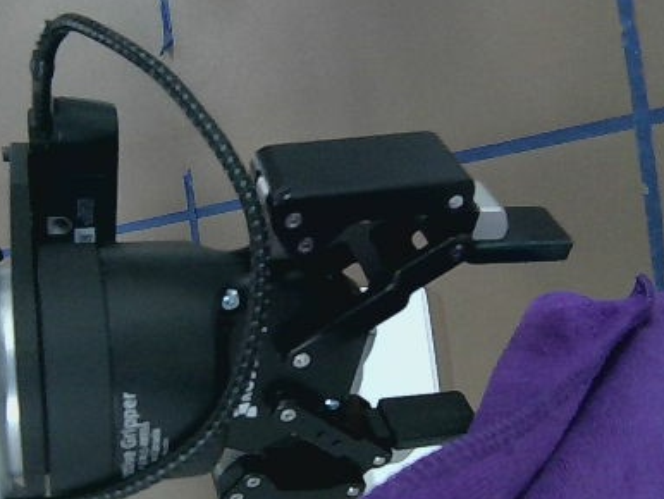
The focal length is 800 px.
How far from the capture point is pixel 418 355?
62.3 cm

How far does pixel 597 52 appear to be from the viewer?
21.30 inches

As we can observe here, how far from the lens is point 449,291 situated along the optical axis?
609 millimetres

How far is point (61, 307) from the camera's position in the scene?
0.212 metres

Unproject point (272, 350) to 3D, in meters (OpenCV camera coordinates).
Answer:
(-0.018, 0.031, 0.242)

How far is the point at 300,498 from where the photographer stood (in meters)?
0.280

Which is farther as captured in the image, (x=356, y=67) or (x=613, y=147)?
(x=356, y=67)

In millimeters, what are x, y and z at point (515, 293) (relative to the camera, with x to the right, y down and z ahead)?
(132, 32, 579)

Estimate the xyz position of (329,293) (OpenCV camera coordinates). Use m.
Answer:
(-0.001, 0.014, 0.245)

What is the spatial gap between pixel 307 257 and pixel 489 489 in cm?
8.6

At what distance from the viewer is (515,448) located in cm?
20.0

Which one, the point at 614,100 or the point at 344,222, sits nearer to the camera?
the point at 344,222

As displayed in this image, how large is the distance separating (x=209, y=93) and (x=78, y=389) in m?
0.559

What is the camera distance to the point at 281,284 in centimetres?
24.0

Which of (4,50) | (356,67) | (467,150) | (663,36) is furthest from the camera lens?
(4,50)

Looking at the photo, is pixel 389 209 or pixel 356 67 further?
pixel 356 67

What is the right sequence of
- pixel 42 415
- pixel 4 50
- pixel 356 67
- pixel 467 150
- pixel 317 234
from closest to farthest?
pixel 42 415 < pixel 317 234 < pixel 467 150 < pixel 356 67 < pixel 4 50

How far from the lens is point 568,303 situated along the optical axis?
259 mm

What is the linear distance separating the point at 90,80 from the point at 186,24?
145mm

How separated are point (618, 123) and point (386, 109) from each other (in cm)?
17.6

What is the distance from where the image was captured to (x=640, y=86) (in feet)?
1.730

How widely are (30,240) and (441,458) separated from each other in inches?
4.99

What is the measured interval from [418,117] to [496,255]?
1.238 feet
